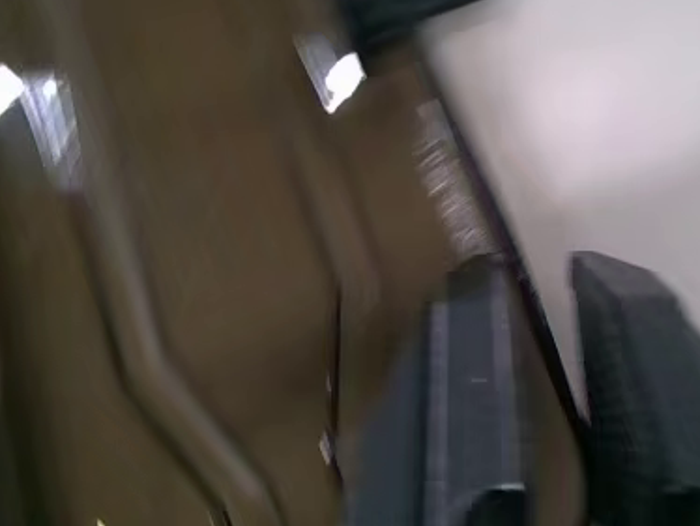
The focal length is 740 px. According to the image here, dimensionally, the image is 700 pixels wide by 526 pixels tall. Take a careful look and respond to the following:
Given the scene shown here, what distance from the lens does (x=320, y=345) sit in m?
0.099

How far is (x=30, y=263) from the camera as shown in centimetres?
10.8

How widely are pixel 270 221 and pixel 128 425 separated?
0.032 m

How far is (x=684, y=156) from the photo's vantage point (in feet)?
0.344

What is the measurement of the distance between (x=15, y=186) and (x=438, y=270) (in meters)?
0.062

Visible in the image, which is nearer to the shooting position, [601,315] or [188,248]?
[601,315]

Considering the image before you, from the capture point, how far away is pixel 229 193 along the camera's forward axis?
0.107 meters

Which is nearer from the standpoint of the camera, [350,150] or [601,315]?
[601,315]

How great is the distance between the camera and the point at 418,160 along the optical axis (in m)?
0.104

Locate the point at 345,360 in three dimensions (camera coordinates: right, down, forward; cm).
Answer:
(0.0, 1.3, 9.8)

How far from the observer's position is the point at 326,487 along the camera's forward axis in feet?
0.310

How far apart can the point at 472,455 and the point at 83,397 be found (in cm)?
5.9

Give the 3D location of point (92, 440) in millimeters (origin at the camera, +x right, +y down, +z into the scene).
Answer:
(-33, 23, 100)

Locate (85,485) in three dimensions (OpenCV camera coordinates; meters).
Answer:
(-0.033, 0.028, 0.098)

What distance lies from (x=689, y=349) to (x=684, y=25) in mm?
63

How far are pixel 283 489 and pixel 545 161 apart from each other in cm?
5.9

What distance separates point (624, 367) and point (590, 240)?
3.8 cm

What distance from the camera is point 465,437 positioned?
0.215ft

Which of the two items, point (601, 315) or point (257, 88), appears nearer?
point (601, 315)

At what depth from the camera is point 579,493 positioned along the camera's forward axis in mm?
81

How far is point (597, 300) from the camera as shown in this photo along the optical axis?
0.078 m
